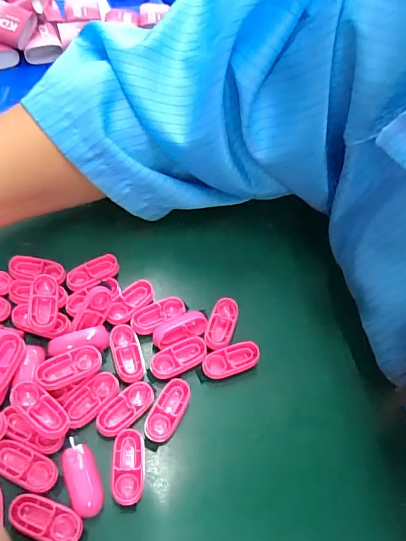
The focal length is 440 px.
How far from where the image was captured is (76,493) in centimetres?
20.3

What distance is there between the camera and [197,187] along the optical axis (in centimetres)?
28.5

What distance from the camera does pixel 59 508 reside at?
0.656 ft

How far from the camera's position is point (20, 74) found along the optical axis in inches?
15.42

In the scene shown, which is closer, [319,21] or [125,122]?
[319,21]

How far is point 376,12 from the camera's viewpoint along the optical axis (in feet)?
0.63

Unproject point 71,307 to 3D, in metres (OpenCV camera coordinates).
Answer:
(-0.080, 0.022, 0.260)

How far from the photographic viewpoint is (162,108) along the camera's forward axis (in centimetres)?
25.0

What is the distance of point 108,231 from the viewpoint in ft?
1.04

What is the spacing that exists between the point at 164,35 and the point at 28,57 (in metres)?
0.20

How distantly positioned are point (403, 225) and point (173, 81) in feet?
0.49

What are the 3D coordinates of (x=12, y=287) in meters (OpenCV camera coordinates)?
(-0.115, 0.010, 0.260)

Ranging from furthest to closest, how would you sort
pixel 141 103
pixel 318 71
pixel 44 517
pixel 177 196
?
pixel 177 196
pixel 141 103
pixel 318 71
pixel 44 517

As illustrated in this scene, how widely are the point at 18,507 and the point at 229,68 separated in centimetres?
23.4

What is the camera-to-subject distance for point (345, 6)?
19.7cm

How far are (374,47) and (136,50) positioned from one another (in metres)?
0.12

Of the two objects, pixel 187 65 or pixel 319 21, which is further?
pixel 187 65

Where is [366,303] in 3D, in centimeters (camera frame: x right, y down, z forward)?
(9.2, 1.9, 25.0)

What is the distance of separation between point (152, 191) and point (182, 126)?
0.140 ft

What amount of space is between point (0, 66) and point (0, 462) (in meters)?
0.33

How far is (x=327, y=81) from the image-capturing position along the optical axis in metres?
0.22

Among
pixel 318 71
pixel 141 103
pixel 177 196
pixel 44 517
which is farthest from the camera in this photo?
pixel 177 196
